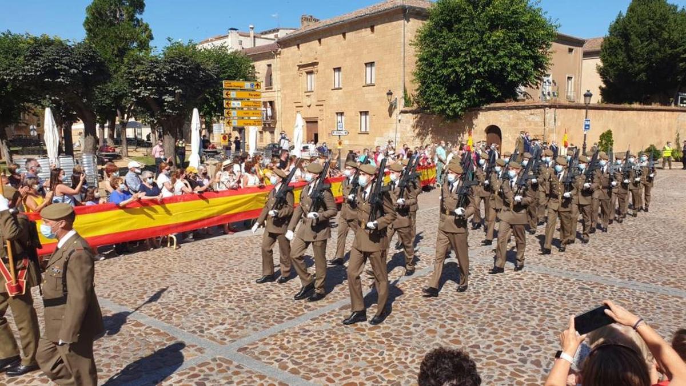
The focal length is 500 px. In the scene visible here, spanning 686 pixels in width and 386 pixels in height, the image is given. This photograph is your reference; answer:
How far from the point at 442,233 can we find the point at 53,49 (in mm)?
22683

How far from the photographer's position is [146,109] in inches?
1137

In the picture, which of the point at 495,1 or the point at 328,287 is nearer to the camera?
the point at 328,287

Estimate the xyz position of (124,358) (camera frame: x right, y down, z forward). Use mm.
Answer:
(-2486, 1893, 5676)

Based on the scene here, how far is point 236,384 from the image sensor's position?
16.8 ft

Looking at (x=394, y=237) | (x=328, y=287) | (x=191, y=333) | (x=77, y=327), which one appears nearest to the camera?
(x=77, y=327)

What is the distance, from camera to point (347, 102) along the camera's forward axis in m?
38.8

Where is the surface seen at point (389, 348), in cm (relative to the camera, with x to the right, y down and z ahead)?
(56, 185, 595)

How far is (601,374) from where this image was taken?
2.21 m

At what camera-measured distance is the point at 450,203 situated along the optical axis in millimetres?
8031

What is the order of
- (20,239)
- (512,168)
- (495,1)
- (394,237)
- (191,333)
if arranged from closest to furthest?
(20,239), (191,333), (512,168), (394,237), (495,1)

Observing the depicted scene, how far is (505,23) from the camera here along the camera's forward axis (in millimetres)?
29281

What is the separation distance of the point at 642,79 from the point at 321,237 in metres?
42.4

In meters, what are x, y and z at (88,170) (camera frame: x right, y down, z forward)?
(-10.07, -0.89, 19.69)

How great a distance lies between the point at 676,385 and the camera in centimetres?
237

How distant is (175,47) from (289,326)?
26908 mm

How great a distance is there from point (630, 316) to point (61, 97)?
27.7 m

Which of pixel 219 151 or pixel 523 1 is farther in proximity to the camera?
pixel 219 151

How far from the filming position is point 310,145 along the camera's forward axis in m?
31.6

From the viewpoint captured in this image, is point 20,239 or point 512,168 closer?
point 20,239

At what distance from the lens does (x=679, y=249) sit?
10.8 m

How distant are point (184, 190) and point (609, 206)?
35.4ft

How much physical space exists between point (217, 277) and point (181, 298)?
3.70ft
